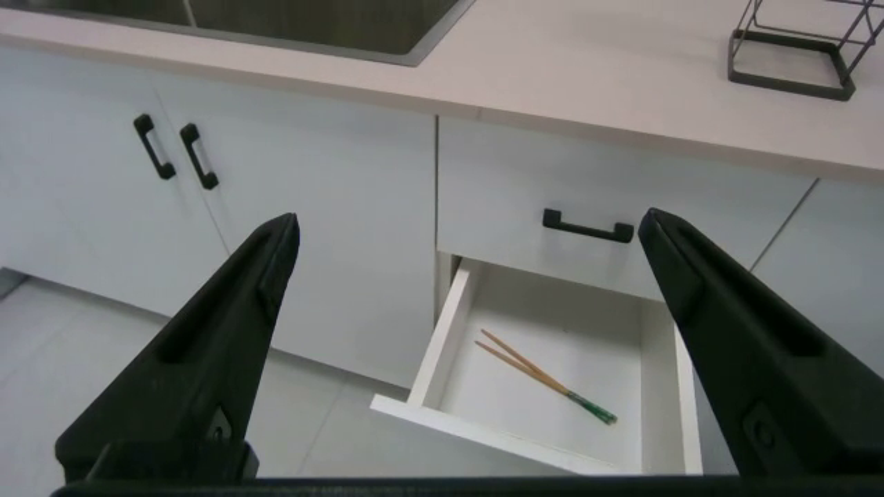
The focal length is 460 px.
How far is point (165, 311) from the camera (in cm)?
102.7
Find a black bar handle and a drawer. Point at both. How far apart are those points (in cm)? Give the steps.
Black bar handle: pixel (142, 123), depth ≈ 62.6 cm
Drawer: pixel (594, 333), depth ≈ 75.4 cm
Difference in the image plane ≈ 73.5 cm
Depth difference = 75.4 - 62.6 = 12.8 cm
Total distance = √(difference in the image plane² + depth difference²) = √(73.5² + 12.8²) = 74.6 cm
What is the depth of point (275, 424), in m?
0.979
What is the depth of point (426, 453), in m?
0.514
